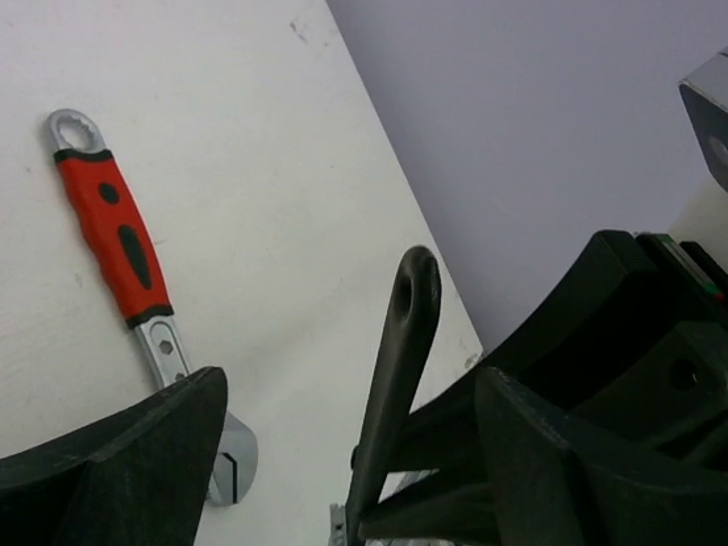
Horizontally, the red-handled adjustable wrench is offset from the gripper to the left.
The fingertips would come level with the red-handled adjustable wrench after a forward move of 0.143 m.
